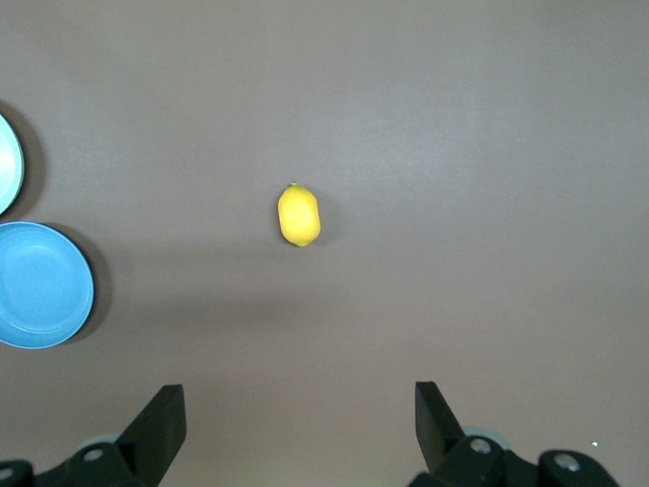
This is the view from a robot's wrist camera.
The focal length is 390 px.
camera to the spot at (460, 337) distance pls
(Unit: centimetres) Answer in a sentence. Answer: Its depth is about 63.0 cm.
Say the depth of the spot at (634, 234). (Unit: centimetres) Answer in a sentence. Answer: The camera is 60.6 cm from the spot at (634, 234).
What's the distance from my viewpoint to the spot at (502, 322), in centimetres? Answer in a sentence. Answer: I'd estimate 62.6 cm.
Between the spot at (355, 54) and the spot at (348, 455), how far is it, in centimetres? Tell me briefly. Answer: Looks like 63.9 cm.
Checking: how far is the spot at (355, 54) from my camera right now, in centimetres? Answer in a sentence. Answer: It's about 56.8 cm away.
